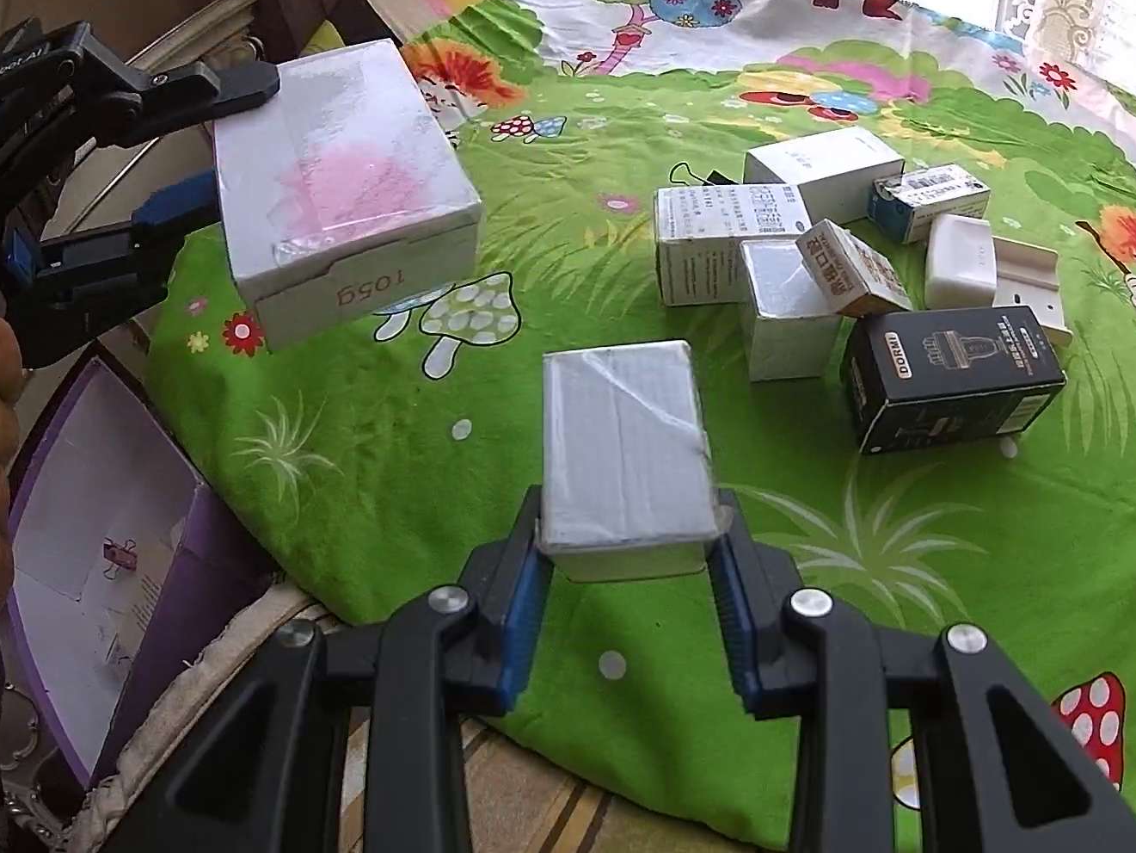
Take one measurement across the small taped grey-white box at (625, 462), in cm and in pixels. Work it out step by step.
Real size ≈ 3.3 cm
Endpoints: (543, 471), (709, 454)
Size in pixels = √((709 − 543)² + (471 − 454)²) = 167 px
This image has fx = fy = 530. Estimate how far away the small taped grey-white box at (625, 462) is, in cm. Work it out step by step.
Distance from the camera = focal length × real size / size in pixels = 530 × 3.3 / 167 = 10.5 cm
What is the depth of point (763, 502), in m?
0.183
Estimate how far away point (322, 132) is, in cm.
11.9
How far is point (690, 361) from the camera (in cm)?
11.5
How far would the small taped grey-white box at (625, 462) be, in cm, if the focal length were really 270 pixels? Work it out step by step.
Distance from the camera = focal length × real size / size in pixels = 270 × 3.3 / 167 = 5.3 cm
